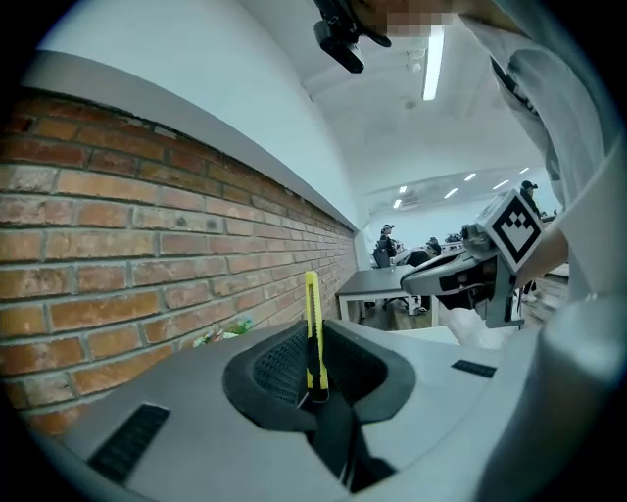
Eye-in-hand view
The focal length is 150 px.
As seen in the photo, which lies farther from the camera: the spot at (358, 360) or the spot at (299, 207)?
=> the spot at (299, 207)
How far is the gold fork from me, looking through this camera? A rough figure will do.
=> I can't spot any gold fork.
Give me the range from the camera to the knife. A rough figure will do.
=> 0.10 meters
